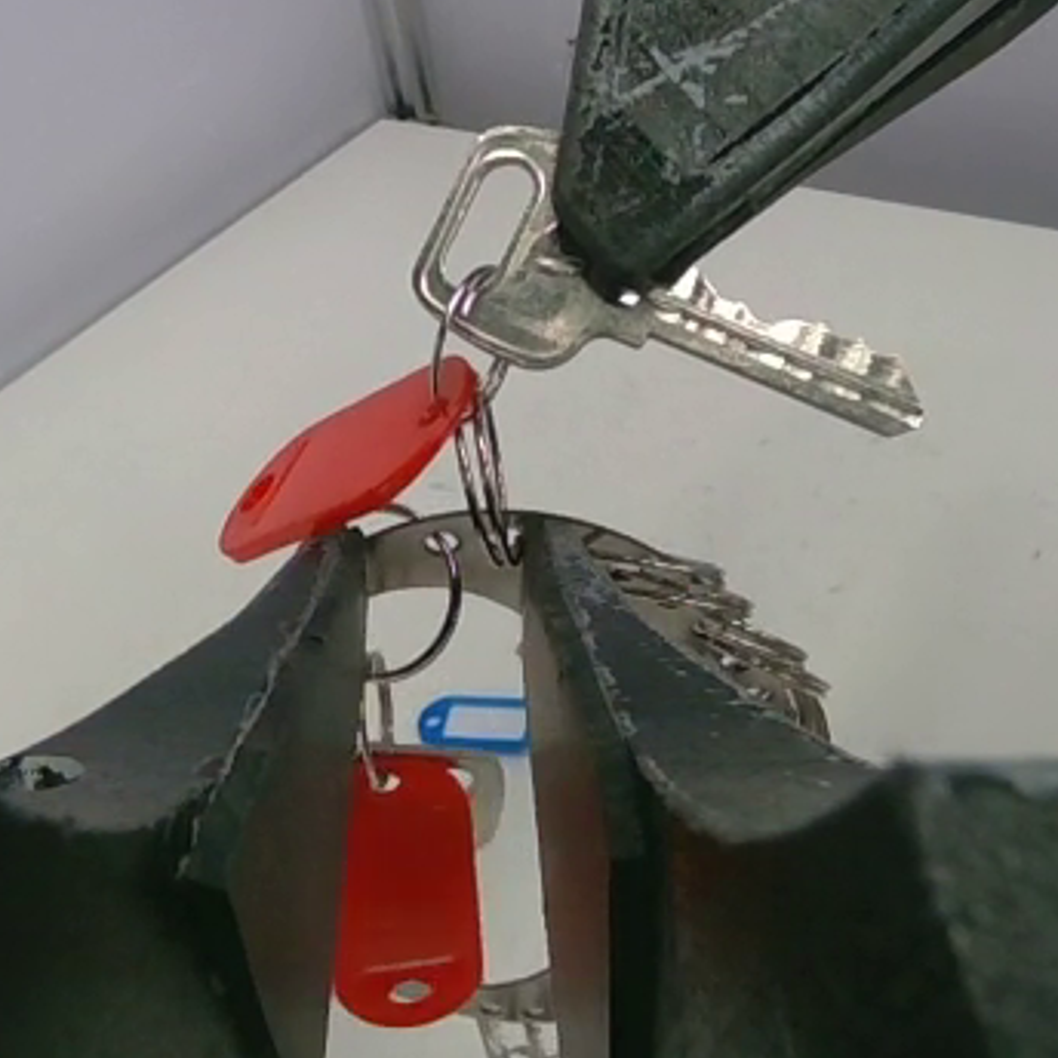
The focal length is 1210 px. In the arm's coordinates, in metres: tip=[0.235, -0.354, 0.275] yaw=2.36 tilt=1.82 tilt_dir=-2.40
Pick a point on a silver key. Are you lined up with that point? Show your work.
Silver key: at (530, 312)
Where the gripper would land if it went straight down: (452, 562)
Offset right in the picture ~ 0.015 m
Offset up in the picture ~ 0.002 m
Picture right, in the arm's axes = (cos(yaw), sin(yaw)) = (cos(2.36), sin(2.36)) = (-0.710, 0.704)
Picture up, in the arm's axes = (-sin(yaw), cos(yaw)) = (-0.704, -0.710)
Move = offset right * picture right + offset up * picture up = 0.015 * (-0.710, 0.704) + 0.002 * (-0.704, -0.710) = (-0.012, 0.009) m
Goal = tip + move = (0.235, -0.354) + (-0.012, 0.009) = (0.223, -0.345) m
Distance to move = sqrt((-0.012)**2 + 0.009**2) = 0.015 m
Lined up (within 0.02 m)? 0.015 < 0.02, so yes
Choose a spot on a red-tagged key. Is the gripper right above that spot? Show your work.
Red-tagged key: at (346, 465)
Where the gripper would land if it went straight down: (452, 562)
Offset right in the picture ~ -0.011 m
Offset up in the picture ~ 0.006 m
Picture right, in the arm's axes = (cos(yaw), sin(yaw)) = (cos(2.36), sin(2.36)) = (-0.710, 0.704)
Picture up, in the arm's axes = (-sin(yaw), cos(yaw)) = (-0.704, -0.710)
Move = offset right * picture right + offset up * picture up = -0.011 * (-0.710, 0.704) + 0.006 * (-0.704, -0.710) = (0.004, -0.012) m
Goal = tip + move = (0.235, -0.354) + (0.004, -0.012) = (0.239, -0.366) m
Distance to move = sqrt(0.004**2 + (-0.012)**2) = 0.013 m
Lined up (within 0.02 m)? 0.013 < 0.02, so yes
